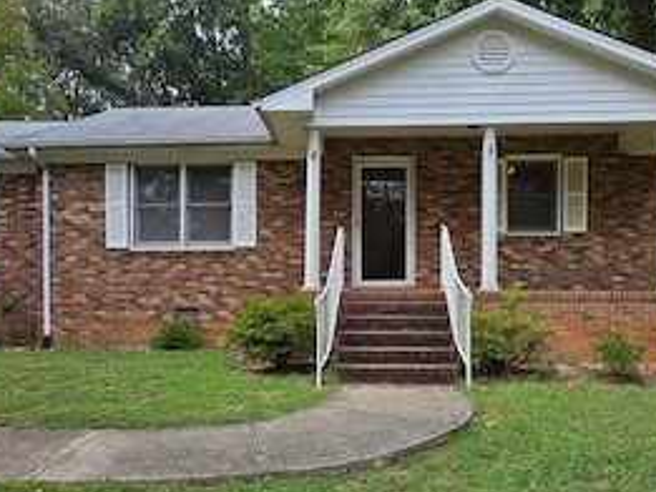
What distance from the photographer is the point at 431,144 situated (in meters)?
10.9

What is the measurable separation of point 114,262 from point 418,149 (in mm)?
5345

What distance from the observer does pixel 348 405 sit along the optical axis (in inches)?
237

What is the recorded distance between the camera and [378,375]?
24.1 ft

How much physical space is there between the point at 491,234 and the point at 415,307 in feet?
5.40

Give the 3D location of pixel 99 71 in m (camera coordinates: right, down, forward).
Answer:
(-7.98, -5.90, 23.18)

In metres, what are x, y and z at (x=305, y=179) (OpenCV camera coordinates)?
(-0.37, -1.02, 10.79)

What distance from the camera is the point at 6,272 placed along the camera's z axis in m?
11.2

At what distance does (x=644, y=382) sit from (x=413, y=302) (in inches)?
117

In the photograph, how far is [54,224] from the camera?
10732 millimetres

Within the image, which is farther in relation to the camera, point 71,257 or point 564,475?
point 71,257

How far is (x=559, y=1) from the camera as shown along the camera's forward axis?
48.8ft

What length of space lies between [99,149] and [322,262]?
157 inches

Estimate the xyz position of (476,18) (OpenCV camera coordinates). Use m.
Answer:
(2.07, -3.10, 9.39)

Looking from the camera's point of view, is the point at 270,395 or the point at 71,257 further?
the point at 71,257

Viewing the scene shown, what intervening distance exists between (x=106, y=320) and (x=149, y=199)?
211 centimetres

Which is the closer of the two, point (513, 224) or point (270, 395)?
point (270, 395)

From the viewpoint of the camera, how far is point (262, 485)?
3.90 metres

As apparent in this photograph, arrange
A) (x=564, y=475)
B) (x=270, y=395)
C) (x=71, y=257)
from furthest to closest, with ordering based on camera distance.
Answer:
(x=71, y=257)
(x=270, y=395)
(x=564, y=475)

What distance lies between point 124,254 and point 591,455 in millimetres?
8109

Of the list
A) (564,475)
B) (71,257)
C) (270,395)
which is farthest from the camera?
(71,257)

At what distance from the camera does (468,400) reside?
6.25 meters

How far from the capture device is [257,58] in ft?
75.8
